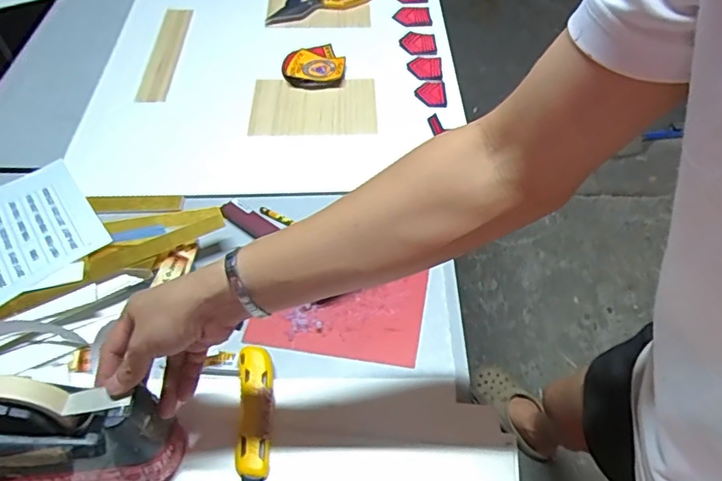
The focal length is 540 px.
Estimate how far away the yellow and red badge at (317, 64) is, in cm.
91.7
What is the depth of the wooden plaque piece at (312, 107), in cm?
86.6
